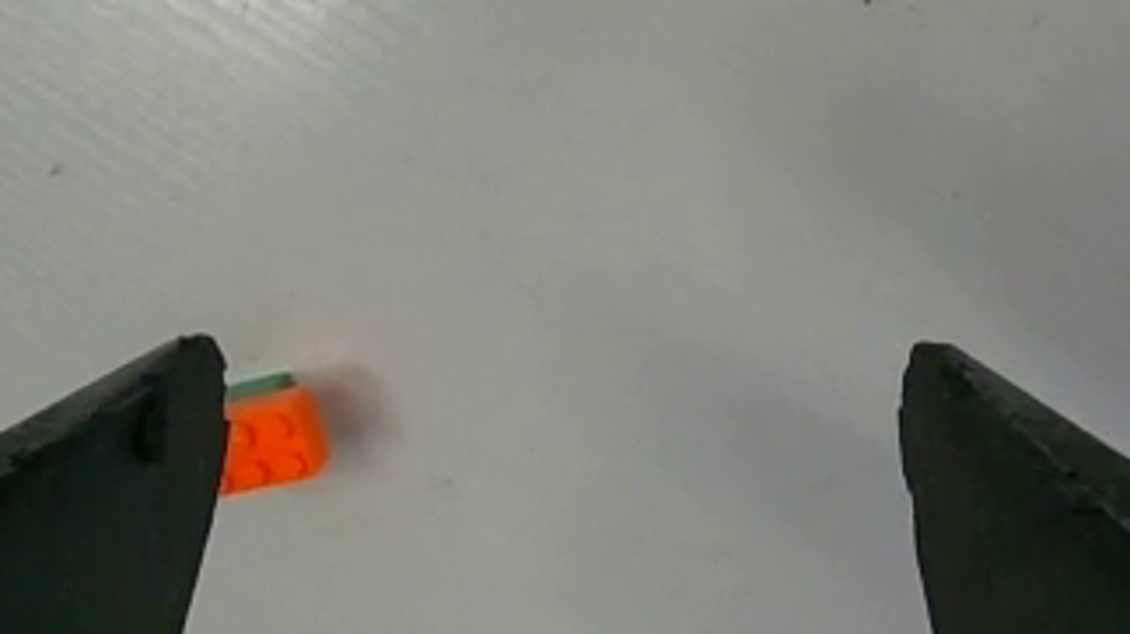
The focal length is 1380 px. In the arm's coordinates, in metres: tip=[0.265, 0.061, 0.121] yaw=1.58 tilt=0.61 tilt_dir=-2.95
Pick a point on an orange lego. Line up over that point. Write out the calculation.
Orange lego: at (278, 436)
Going straight down, the gripper lands at: (662, 136)
Error right in the picture ≈ -0.073 m
Error up in the picture ≈ -0.056 m
Picture right, in the arm's axes = (cos(yaw), sin(yaw)) = (cos(1.58), sin(1.58)) = (-0.009, 1.000)
Picture up, in the arm's axes = (-sin(yaw), cos(yaw)) = (-1.000, -0.009)
Move = error right × picture right + error up × picture up = -0.073 × (-0.009, 1.000) + (-0.056) × (-1.000, -0.009) = (0.057, -0.072) m
New position = tip + move = (0.265, 0.061) + (0.057, -0.072) = (0.322, -0.011) m
Length of the move = √(0.057² + (-0.072)²) = 0.092 m
Lined up already (within 0.02 m)? 0.092 ≥ 0.02, so no
